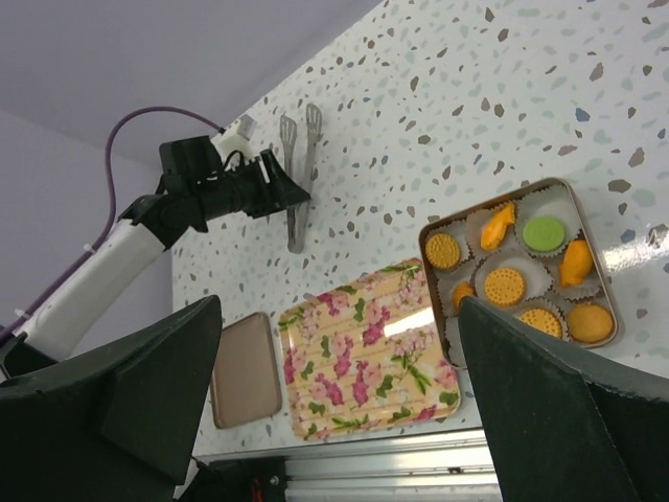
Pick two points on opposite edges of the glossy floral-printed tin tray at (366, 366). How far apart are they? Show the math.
True size ≈ 21.4 cm
Opposite edges: (354, 282), (379, 428)
Size in the image = √((379 − 354)² + (428 − 282)²) = 148 px
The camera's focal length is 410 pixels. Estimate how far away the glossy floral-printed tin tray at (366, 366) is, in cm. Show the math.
Distance from the camera = focal length × true size ÷ size in the image = 410 × 21.4 ÷ 148 = 59.3 cm
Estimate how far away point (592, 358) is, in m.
0.088
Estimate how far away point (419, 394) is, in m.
0.547
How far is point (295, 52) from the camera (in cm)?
84.1
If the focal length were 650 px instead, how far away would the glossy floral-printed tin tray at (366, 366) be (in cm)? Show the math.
Distance from the camera = focal length × true size ÷ size in the image = 650 × 21.4 ÷ 148 = 94.0 cm
